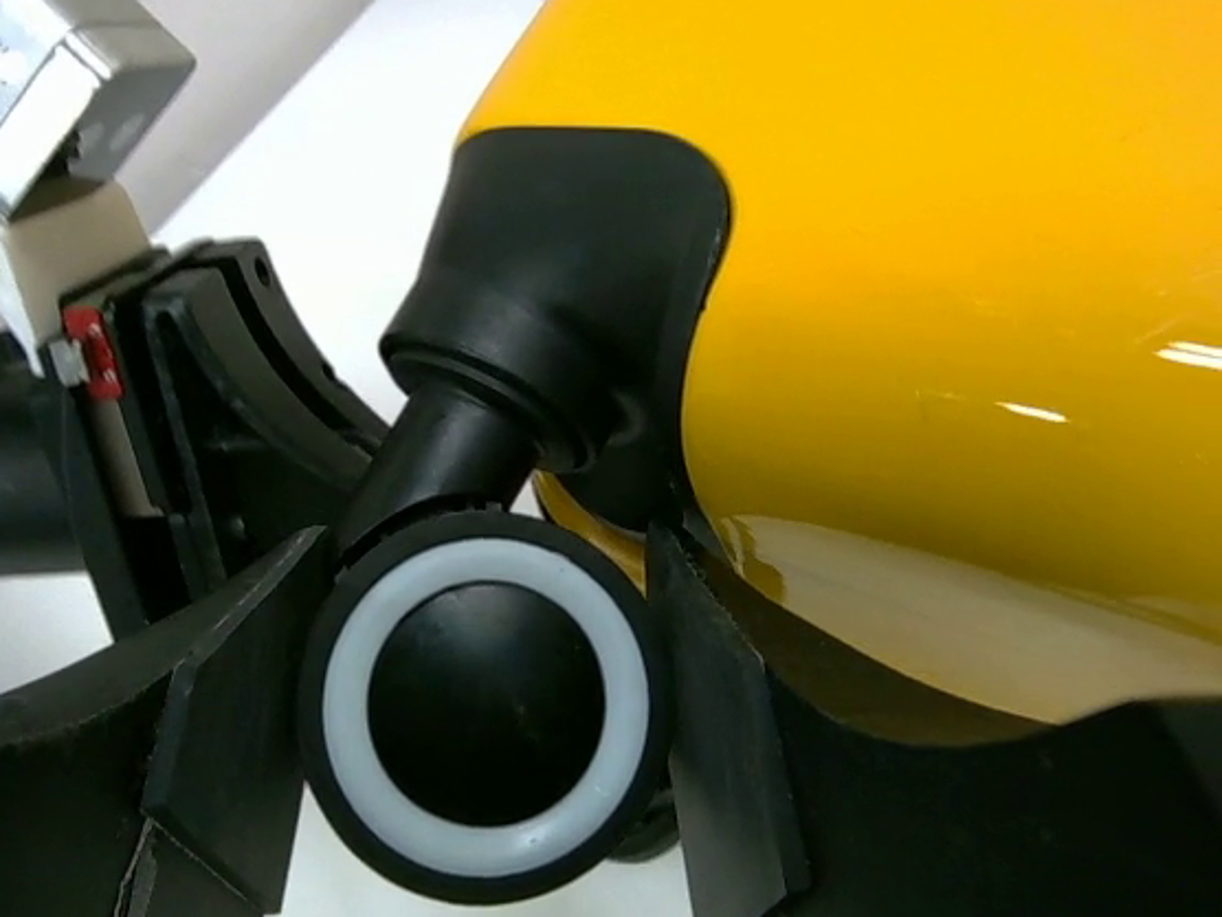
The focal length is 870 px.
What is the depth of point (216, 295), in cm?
19.4
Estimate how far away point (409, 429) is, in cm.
14.2
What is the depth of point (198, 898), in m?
0.084
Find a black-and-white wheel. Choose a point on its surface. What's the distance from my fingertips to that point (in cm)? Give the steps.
Where the fingertips would meet: at (492, 543), depth: about 14.9 cm
Black-and-white wheel: at (486, 682), depth: about 11.5 cm
Ahead = object depth - fingertip depth = 11.5 - 14.9 = -3.4 cm
Right of the fingertips: about 0.0 cm
Down from the fingertips: about 1.4 cm
Straight-line distance = sqrt(ahead^2 + right^2 + down^2) = sqrt((-3.4)^2 + 0.0^2 + 1.4^2) = 3.7 cm
